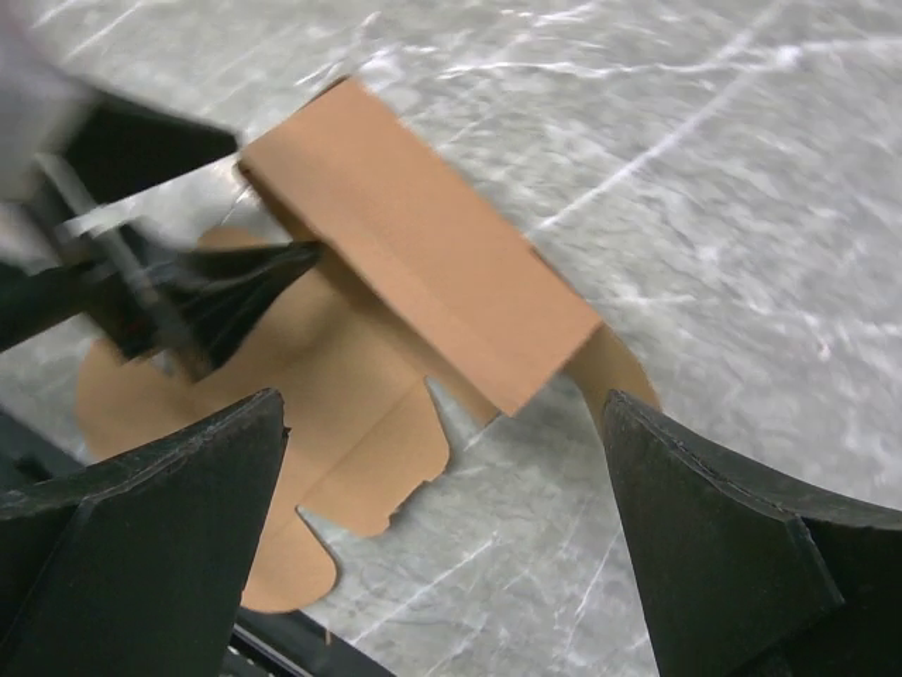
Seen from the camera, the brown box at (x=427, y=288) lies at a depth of 20.6 cm.
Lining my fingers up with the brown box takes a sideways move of 0.8 cm left.
